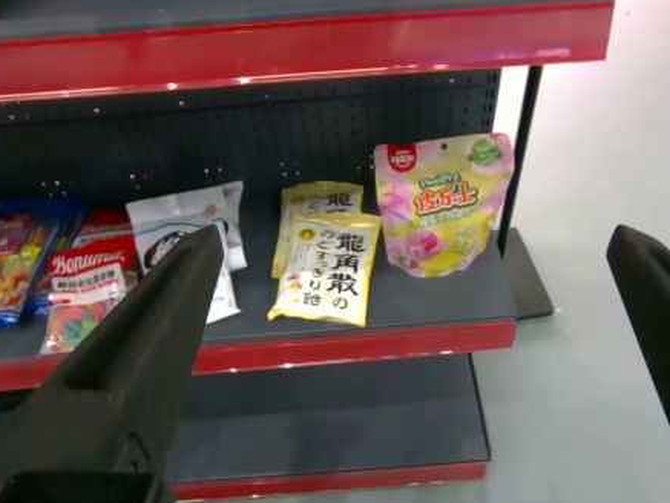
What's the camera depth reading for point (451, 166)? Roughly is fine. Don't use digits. sixty-one centimetres
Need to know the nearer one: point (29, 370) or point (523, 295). point (29, 370)
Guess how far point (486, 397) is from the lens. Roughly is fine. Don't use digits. one hundred six centimetres
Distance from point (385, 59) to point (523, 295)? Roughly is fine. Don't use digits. one hundred centimetres
